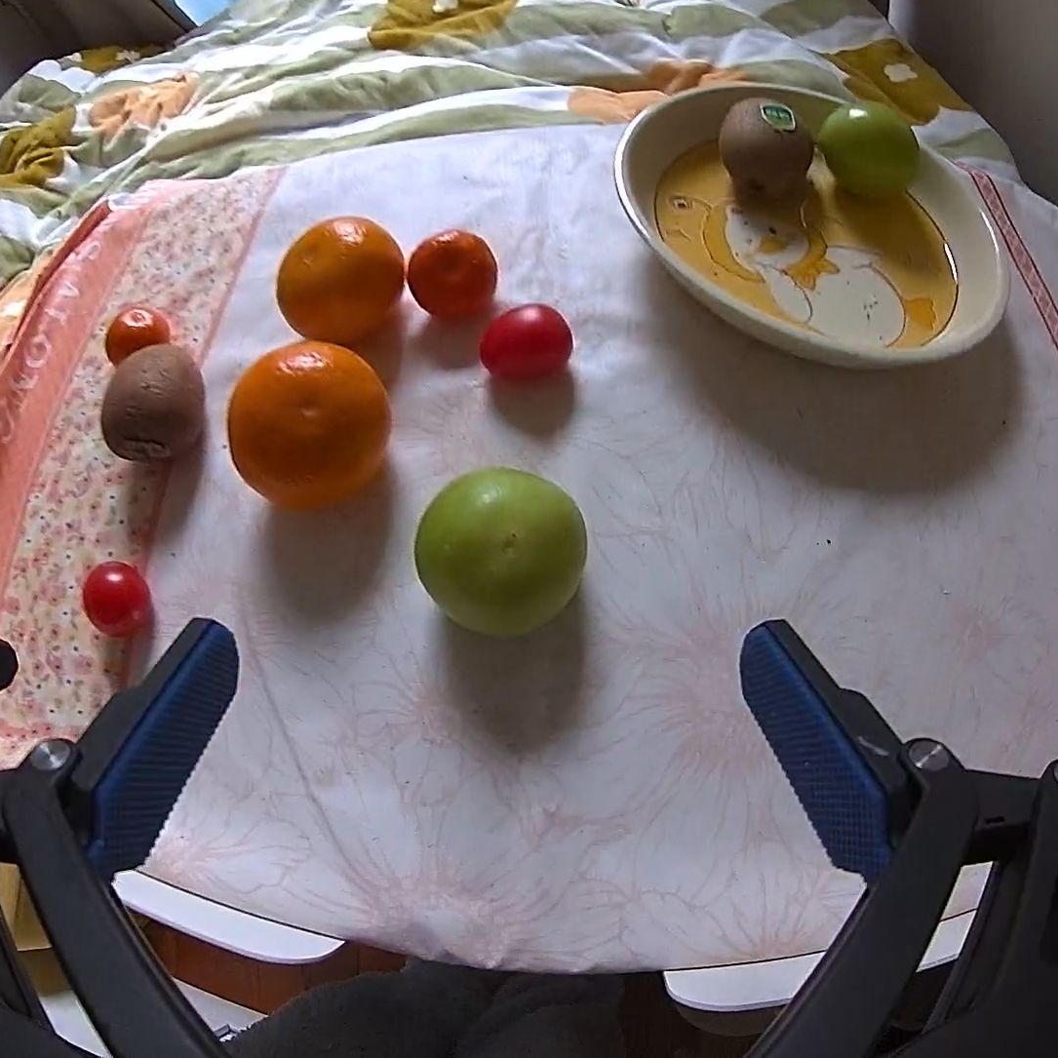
Q1. After turning the image a quarter turn counterclockwise, would the kiwi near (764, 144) sit above or below the green apple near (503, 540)?
A1. above

Q2. Would taping a card over the left half of the image leave the plate near (844, 281) mostly uncovered?
A2. yes

Q3. If you scatter-plot the objects' pixel coordinates on matplotlib's default y-up axes without inverting them, which of the green apple or the kiwi is plotted higher?
A3. the green apple

Q4. Which half of the picture would contain the kiwi, left or right, after a flip that keeps the top and bottom edges where they are?
A4. left

Q5. Suppose the picture is rotated 270 degrees counterclockwise. Is the plate near (844, 281) then in the top or bottom half?
A5. bottom

